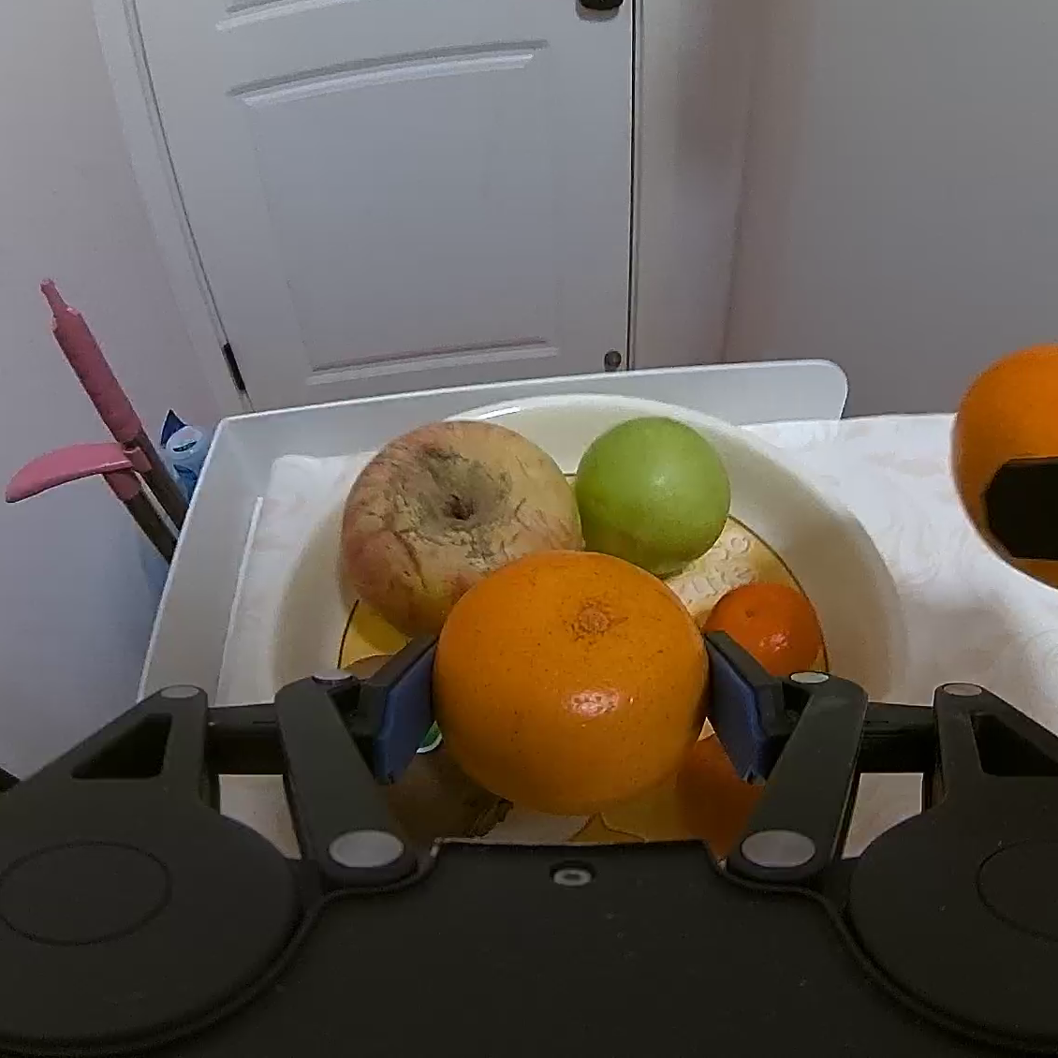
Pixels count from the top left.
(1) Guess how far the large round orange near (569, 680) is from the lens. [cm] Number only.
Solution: 11.8
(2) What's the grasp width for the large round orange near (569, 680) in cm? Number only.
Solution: 5.1
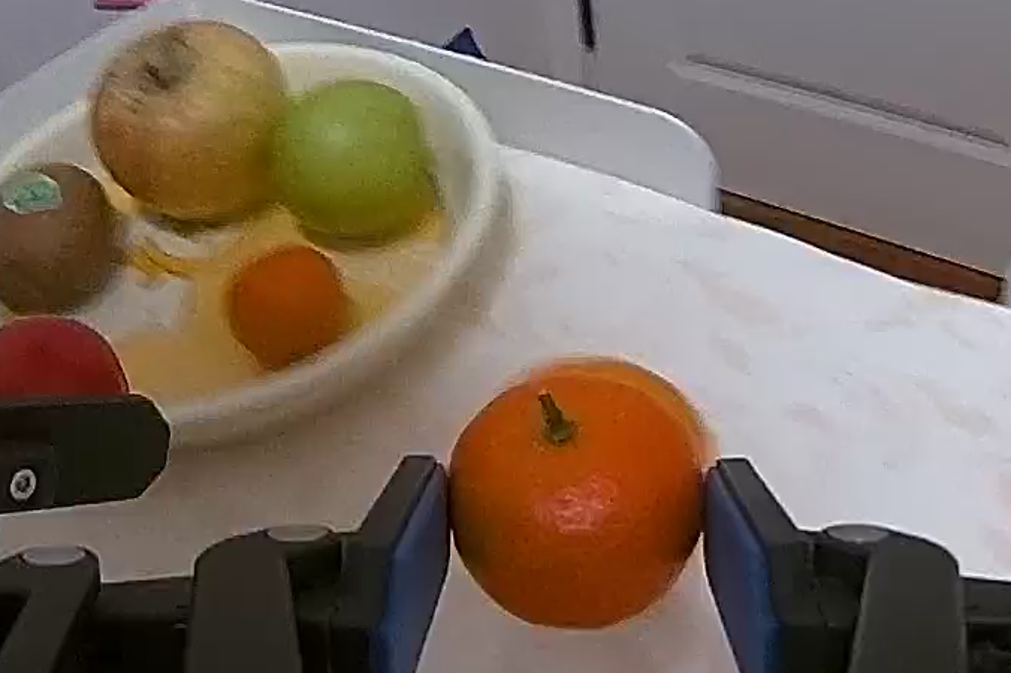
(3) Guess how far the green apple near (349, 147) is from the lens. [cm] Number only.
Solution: 34.9
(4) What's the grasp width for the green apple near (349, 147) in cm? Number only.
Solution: 5.3
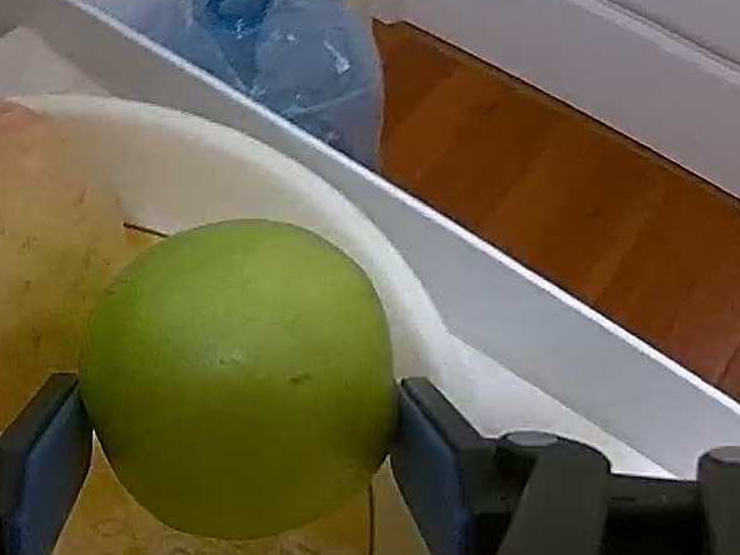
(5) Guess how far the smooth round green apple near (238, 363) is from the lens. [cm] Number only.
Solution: 12.0
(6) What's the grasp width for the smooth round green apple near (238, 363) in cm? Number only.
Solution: 4.4
